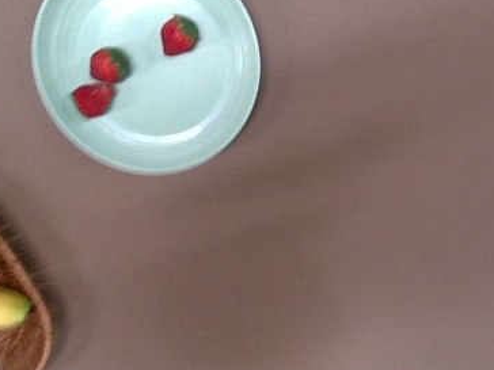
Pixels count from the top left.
(1) how wide would u say the strawberry at <179, 34> is
Report lengths in mm. Reply in plain English.
Solution: Something like 30 mm.
(2) Give me the depth of the strawberry at <179, 34>. Report lengths in mm. Reply in plain English.
Solution: The depth is 443 mm.
(3) Tell me: the pale mint-green plate or the brown wicker basket, which is nearer the camera? Reply in plain English.
Solution: The pale mint-green plate, I think.
